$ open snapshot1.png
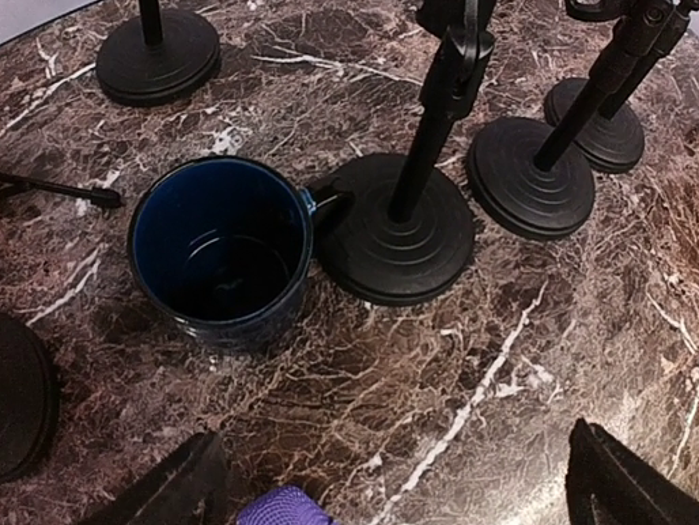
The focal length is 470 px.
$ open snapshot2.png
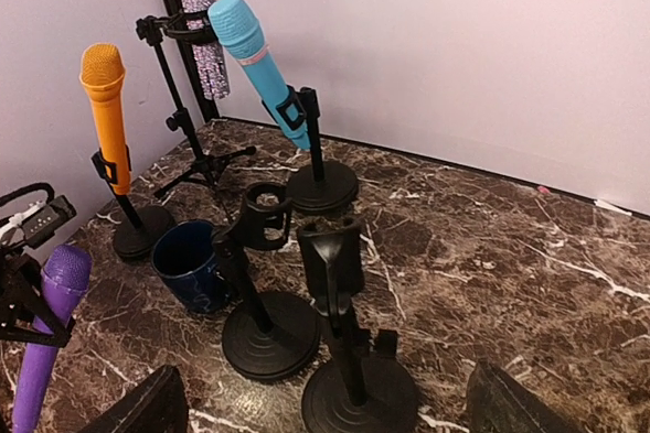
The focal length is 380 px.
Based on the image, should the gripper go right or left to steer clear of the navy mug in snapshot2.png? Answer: right
